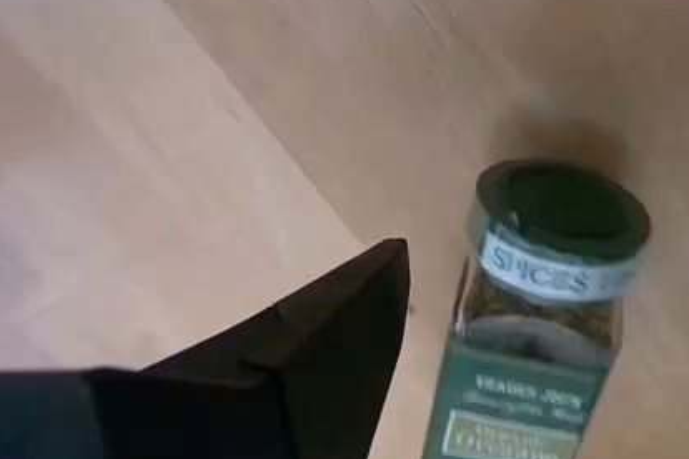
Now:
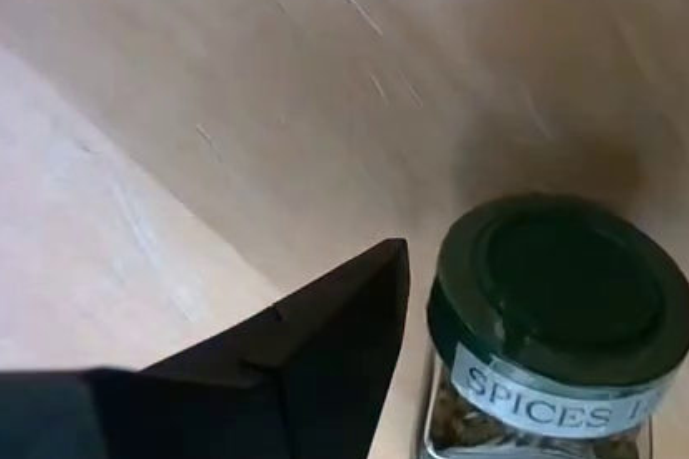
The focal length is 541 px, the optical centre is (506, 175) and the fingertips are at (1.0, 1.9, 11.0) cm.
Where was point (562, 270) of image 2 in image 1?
[558, 201]
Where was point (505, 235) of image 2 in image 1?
[519, 177]
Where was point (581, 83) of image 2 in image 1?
[578, 82]
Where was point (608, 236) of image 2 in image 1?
[592, 186]
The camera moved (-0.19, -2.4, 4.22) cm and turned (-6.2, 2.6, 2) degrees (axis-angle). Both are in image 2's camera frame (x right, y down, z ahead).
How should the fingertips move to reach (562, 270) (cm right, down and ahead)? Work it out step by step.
Match in image 1: (558, 201)
Lens distortion: small
With the camera's turn undone = (558, 201) rotated by (6.2, -2.6, -2) degrees = (533, 141)
Shift in y = 141 - 270 = -129 px
Pixels from centre = 141 - 175 = -34 px
Depth = (focal length * move down - pixels from centre * move ahead) / shift = (541 * (-2.4) - (-34) * 4.22) / (-129) = (-1298.4 - (-143.48)) / (-129) = -1154.92 / (-129) = 9.0 cm
Right of the camera = (x - centre x) * depth / focal length = (562 - 506) * 9.0 / 541 = 0.9 cm
Down from the camera = (y - centre y) * depth / focal length = (270 - 175) * 9.0 / 541 = 1.6 cm
From the fingertips = (right, down, depth) - fingertips = (0.9, 1.6, 9.0) - (1.0, 1.9, 11.0) = (-0.1, -0.3, -2.0) cm
Between the fingers? yes
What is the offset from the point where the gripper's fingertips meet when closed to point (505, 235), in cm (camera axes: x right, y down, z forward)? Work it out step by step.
Match in image 1: (519, 177)
Lens distortion: small
With the camera's turn undone = (519, 177) rotated by (6.2, -2.6, -2) degrees = (493, 118)
Shift in y = 118 - 235 = -117 px
Pixels from centre = 118 - 175 = -57 px
Depth = (focal length * move down - pixels from centre * move ahead) / shift = (541 * (-2.4) - (-57) * 4.22) / (-117) = (-1298.4 - (-240.54)) / (-117) = -1057.86 / (-117) = 9.0 cm
Right of the camera = (x - centre x) * depth / focal length = (505 - 506) * 9.0 / 541 = 0.0 cm
Down from the camera = (y - centre y) * depth / focal length = (235 - 175) * 9.0 / 541 = 1.0 cm
From the fingertips = (right, down, depth) - fingertips = (0.0, 1.0, 9.0) - (1.0, 1.9, 11.0) = (-1.0, -0.9, -2.0) cm
Between the fingers? maybe
